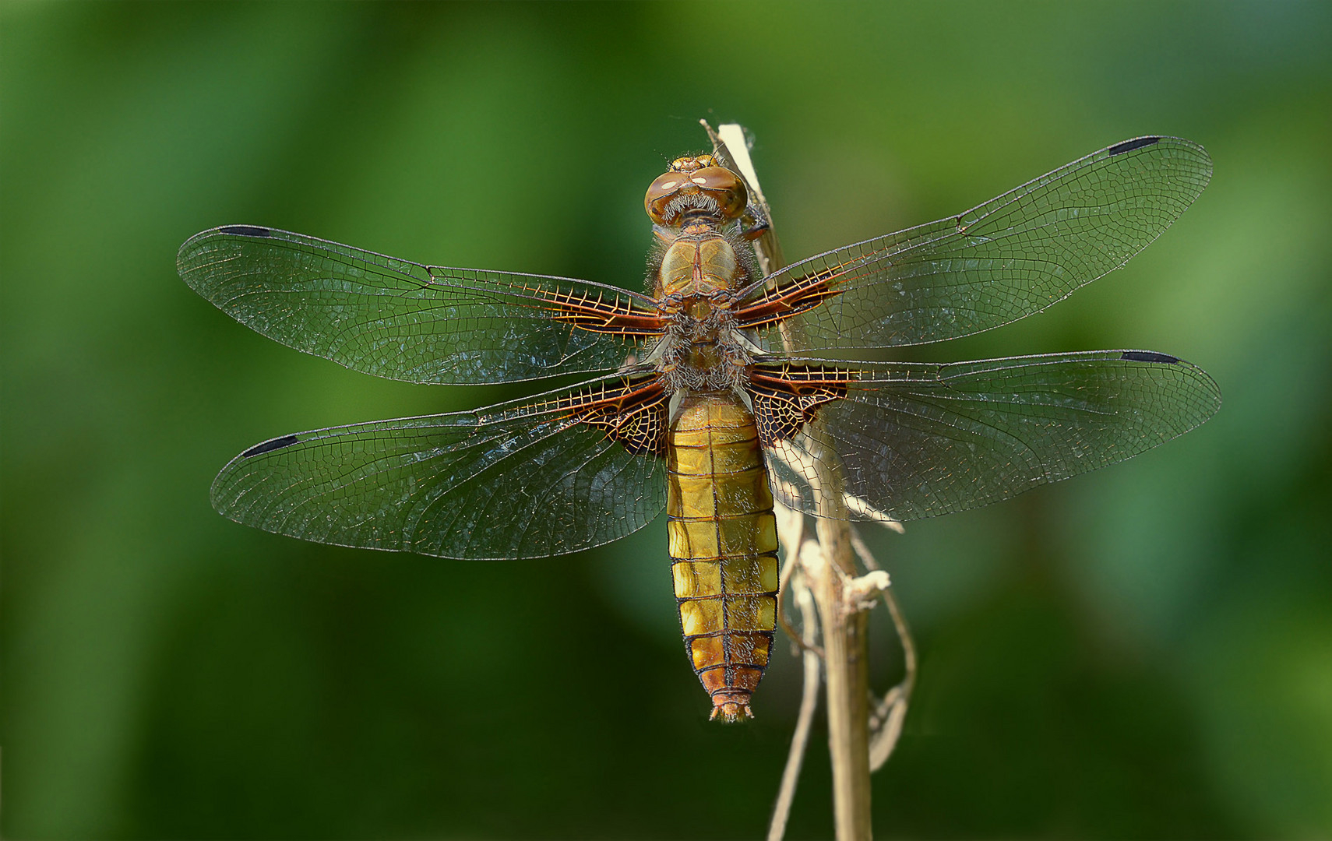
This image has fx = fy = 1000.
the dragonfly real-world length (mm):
72
